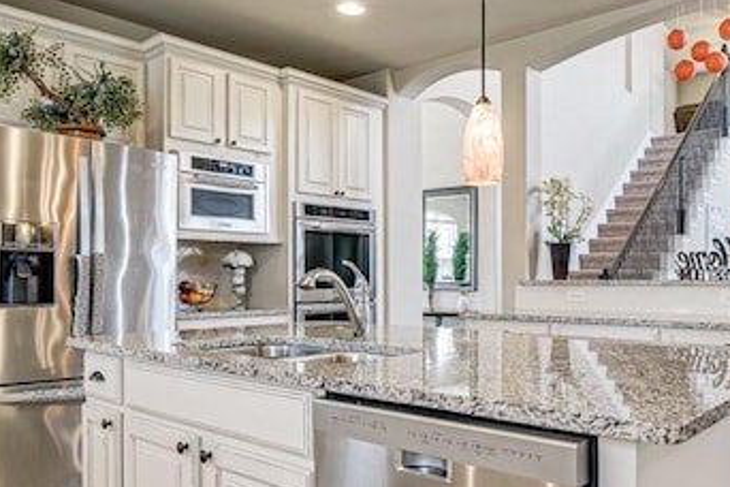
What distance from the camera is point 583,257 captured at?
6.39 metres

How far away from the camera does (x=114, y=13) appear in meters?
4.40

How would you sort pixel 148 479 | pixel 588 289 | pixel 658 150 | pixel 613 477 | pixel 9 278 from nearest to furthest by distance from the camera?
pixel 613 477 → pixel 148 479 → pixel 9 278 → pixel 588 289 → pixel 658 150

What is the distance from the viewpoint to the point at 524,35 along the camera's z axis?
449 centimetres

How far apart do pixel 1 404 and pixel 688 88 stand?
1076 centimetres

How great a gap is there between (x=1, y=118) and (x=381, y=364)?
2873mm

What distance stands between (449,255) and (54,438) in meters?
4.43

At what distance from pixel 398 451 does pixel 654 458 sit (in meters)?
0.49

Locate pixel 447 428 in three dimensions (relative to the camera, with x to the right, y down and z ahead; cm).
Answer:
(15, 34, 124)

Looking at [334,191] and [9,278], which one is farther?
[334,191]

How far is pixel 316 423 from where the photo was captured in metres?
1.52

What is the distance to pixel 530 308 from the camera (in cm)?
429

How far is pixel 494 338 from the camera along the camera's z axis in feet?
7.29

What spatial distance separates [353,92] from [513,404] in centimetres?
421

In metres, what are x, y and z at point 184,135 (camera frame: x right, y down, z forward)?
(-1.04, -0.63, 4.20)

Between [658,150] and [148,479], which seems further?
[658,150]

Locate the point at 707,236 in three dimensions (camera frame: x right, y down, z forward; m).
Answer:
(3.71, -0.08, 7.06)

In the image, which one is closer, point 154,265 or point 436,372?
point 436,372

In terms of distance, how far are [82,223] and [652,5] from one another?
10.8 ft

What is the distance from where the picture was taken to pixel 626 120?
789 centimetres

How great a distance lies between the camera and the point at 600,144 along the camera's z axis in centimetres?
723

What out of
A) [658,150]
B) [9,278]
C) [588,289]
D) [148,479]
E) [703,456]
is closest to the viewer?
[703,456]

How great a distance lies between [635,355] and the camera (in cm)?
178
